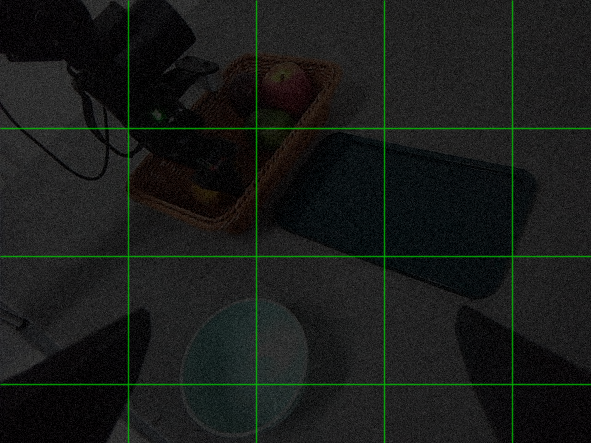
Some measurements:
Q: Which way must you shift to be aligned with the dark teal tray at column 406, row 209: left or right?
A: right
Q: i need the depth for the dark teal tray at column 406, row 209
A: about 46.9 centimeters
